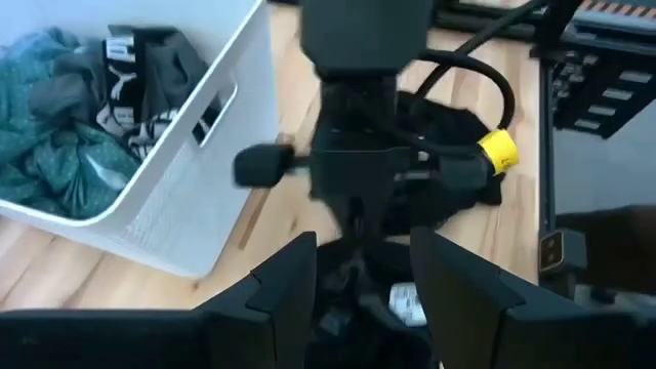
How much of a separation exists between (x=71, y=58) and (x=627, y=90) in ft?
2.891

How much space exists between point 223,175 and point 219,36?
0.184 metres

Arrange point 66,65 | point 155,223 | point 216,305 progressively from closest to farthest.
point 216,305
point 155,223
point 66,65

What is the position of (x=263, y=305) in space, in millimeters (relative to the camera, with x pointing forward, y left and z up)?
(60, 12, -22)

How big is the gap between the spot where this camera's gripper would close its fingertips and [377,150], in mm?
92

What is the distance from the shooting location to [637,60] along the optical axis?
1.877ft

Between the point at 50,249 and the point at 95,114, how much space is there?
0.673ft

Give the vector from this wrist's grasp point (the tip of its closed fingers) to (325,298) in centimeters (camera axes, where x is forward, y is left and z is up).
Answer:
(23.0, 1.6, -9.5)

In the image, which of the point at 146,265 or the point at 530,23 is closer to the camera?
the point at 146,265

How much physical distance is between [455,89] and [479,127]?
97 millimetres

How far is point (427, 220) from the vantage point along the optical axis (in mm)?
413

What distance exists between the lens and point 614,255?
2.560ft

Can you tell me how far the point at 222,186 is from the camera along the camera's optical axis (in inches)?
14.82

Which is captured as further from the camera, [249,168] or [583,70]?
[583,70]

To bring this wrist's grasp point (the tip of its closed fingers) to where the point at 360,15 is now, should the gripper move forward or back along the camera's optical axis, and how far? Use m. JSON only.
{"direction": "forward", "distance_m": 0.038}

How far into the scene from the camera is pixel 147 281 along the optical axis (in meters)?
0.409

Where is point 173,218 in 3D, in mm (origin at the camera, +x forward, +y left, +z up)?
(294, 140, -28)

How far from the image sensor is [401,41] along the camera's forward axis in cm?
15.3

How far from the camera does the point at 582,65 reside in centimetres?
61.0

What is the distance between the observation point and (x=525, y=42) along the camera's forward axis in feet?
2.017

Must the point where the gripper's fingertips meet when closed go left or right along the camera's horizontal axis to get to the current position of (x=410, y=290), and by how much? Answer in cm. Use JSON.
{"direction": "right", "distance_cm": 7.0}

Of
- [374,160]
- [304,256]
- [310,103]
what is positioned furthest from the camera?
[310,103]

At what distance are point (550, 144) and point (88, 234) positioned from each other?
58.8 cm

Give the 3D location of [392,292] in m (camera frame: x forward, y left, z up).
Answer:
(0.331, -0.061, -0.105)

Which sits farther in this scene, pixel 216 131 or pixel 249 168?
pixel 216 131

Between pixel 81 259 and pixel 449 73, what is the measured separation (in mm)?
627

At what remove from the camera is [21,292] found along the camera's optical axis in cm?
40.2
